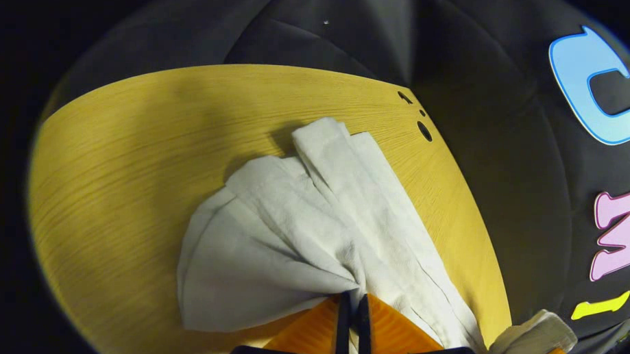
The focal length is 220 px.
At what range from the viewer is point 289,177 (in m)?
0.15

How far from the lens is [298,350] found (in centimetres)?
6.2

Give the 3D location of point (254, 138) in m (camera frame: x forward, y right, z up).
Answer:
(0.151, -0.043, 0.031)

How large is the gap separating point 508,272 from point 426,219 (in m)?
0.46

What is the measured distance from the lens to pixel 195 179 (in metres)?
0.11

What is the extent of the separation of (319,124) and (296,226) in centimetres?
10.3

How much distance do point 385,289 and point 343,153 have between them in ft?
0.46

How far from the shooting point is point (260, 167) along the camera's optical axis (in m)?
0.14

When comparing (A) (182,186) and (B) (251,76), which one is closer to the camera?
(A) (182,186)

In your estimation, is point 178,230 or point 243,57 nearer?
point 178,230

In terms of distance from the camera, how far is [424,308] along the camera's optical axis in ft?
0.52

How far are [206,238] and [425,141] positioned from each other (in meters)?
0.43

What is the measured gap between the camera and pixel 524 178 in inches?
13.01

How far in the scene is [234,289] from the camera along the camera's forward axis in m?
0.10

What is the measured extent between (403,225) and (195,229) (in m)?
0.19

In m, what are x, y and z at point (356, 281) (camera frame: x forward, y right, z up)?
(0.136, 0.027, -0.083)

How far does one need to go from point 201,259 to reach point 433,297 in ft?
0.72

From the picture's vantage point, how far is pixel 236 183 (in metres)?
0.13

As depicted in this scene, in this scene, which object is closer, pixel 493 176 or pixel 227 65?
pixel 227 65

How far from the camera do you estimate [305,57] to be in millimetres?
492

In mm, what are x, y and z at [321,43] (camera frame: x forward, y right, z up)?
(480, -5, 401)

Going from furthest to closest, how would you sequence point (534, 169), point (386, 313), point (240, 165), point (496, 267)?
1. point (496, 267)
2. point (534, 169)
3. point (240, 165)
4. point (386, 313)

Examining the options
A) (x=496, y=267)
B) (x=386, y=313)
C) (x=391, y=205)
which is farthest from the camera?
(x=496, y=267)
